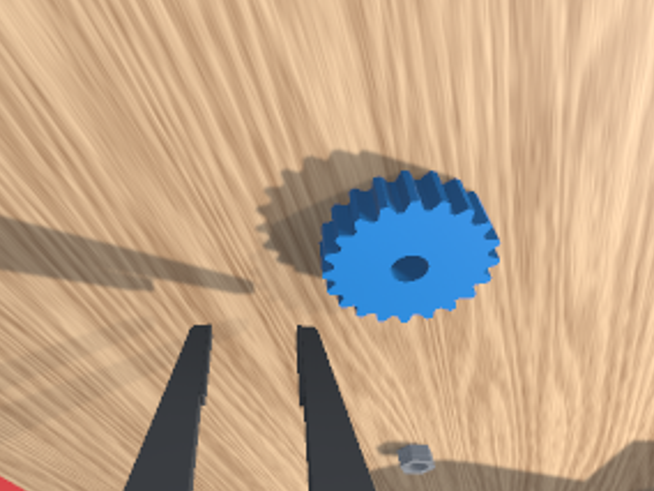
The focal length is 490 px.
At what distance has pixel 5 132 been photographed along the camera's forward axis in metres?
0.10

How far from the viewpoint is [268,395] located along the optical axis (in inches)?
6.98

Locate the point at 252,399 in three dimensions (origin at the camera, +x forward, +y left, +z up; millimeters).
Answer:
(179, 29, -57)

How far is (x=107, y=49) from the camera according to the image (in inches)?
3.46

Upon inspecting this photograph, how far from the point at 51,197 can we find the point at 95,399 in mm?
96

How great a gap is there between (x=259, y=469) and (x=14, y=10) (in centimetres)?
20.2

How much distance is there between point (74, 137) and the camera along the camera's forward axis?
100mm

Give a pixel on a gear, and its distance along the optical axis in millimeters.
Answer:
[408, 231], 111 millimeters

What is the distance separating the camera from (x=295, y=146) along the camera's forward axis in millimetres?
106

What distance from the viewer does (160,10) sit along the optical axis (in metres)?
0.08

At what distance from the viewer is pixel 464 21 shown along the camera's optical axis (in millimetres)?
92

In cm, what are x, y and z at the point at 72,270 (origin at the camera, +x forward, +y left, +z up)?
(12.7, 7.0, -0.7)

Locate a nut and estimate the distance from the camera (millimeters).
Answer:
(417, 457), 206 millimeters

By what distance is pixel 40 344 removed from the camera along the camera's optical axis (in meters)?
0.15
